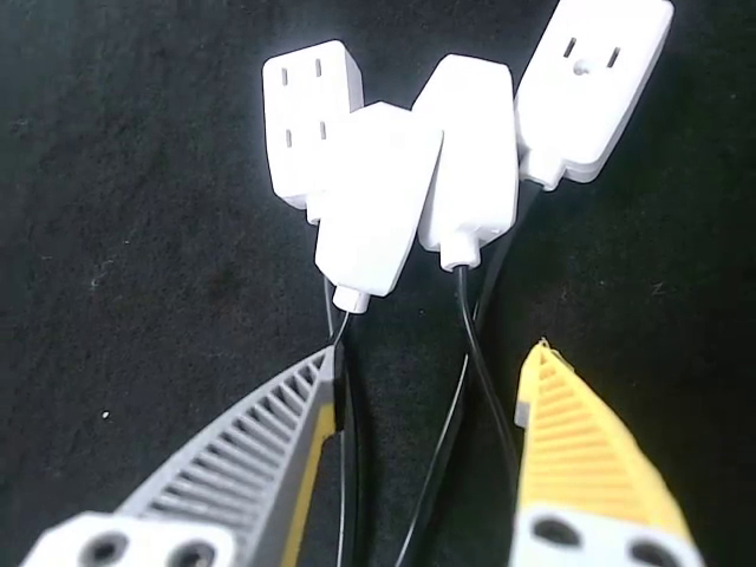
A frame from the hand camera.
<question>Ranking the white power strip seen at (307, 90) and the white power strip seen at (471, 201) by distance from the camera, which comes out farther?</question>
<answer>The white power strip seen at (307, 90)</answer>
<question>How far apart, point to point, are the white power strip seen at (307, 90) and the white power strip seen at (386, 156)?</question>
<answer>About 0.046 metres</answer>
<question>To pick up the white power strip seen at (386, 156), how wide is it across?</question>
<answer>About 0.027 metres</answer>
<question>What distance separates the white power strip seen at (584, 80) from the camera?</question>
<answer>About 0.148 metres</answer>
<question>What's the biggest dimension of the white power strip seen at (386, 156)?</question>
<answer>About 0.059 metres</answer>
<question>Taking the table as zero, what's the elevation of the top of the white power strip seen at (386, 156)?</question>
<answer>About 0.035 metres</answer>
